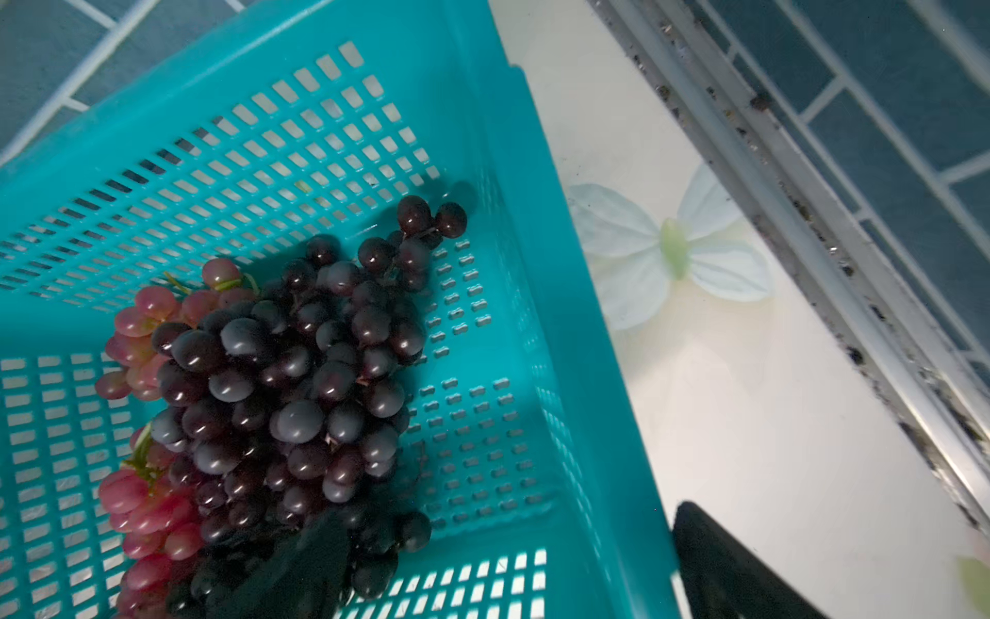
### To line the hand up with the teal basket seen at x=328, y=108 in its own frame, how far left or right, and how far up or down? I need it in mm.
Left: 78 mm / up: 97 mm.

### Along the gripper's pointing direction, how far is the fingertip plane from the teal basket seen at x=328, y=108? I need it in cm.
11.7 cm.

